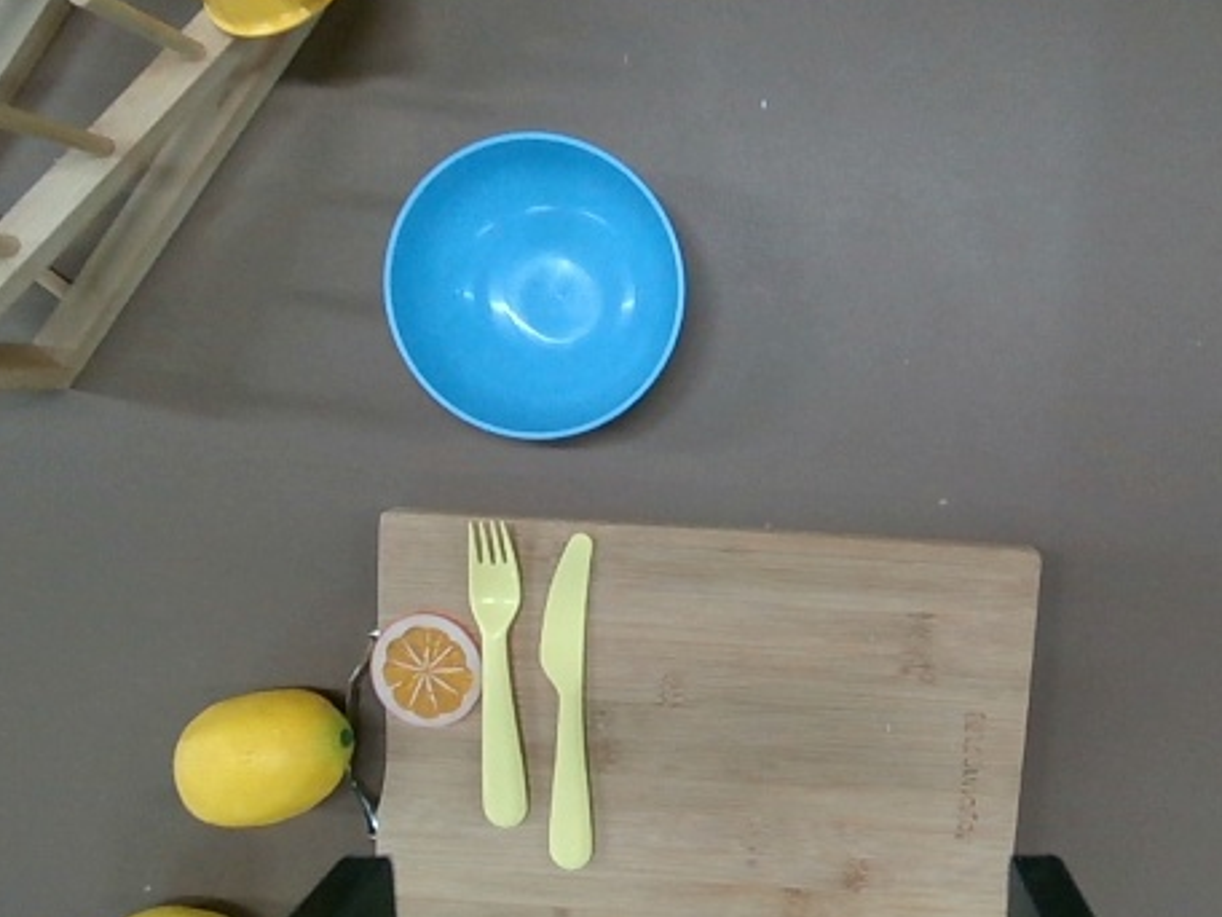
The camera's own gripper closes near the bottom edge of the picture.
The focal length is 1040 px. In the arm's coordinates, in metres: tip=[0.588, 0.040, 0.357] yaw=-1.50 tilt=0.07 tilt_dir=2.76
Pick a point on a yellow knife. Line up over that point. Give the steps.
Yellow knife: pixel (566, 596)
Spot straight below the gripper: (772, 499)
Gap right in the image: about -0.103 m
Gap up in the image: about -0.044 m
Image right, in the arm's axes = (cos(yaw), sin(yaw)) = (cos(-1.50), sin(-1.50)) = (0.071, -0.997)
Image up, in the arm's axes = (-sin(yaw), cos(yaw)) = (0.997, 0.071)
Move = gap right * image right + gap up * image up = -0.103 * (0.071, -0.997) + (-0.044) * (0.997, 0.071) = (-0.051, 0.100) m
Goal = tip + move = (0.588, 0.040) + (-0.051, 0.100) = (0.537, 0.140) m
Length of the move = sqrt((-0.051)^2 + 0.100^2) = 0.112 m
Already lined up (within 0.02 m)? 0.112 >= 0.02, so no
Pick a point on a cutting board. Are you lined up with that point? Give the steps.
Cutting board: pixel (810, 701)
Spot straight below the gripper: (772, 499)
Gap right in the image: about 0.018 m
Gap up in the image: about -0.101 m
Image right, in the arm's axes = (cos(yaw), sin(yaw)) = (cos(-1.50), sin(-1.50)) = (0.071, -0.997)
Image up, in the arm's axes = (-sin(yaw), cos(yaw)) = (0.997, 0.071)
Move = gap right * image right + gap up * image up = 0.018 * (0.071, -0.997) + (-0.101) * (0.997, 0.071) = (-0.099, -0.025) m
Goal = tip + move = (0.588, 0.040) + (-0.099, -0.025) = (0.489, 0.015) m
Length of the move = sqrt((-0.099)^2 + (-0.025)^2) = 0.102 m
Lined up (within 0.02 m)? 0.102 >= 0.02, so no
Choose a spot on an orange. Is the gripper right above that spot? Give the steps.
Orange: pixel (424, 663)
Spot straight below the gripper: (772, 499)
Gap right in the image: about -0.177 m
Gap up in the image: about -0.078 m
Image right, in the arm's axes = (cos(yaw), sin(yaw)) = (cos(-1.50), sin(-1.50)) = (0.071, -0.997)
Image up, in the arm's axes = (-sin(yaw), cos(yaw)) = (0.997, 0.071)
Move = gap right * image right + gap up * image up = -0.177 * (0.071, -0.997) + (-0.078) * (0.997, 0.071) = (-0.090, 0.171) m
Goal = tip + move = (0.588, 0.040) + (-0.090, 0.171) = (0.498, 0.211) m
Length of the move = sqrt((-0.090)^2 + 0.171^2) = 0.193 m
Lined up (within 0.02 m)? 0.193 >= 0.02, so no
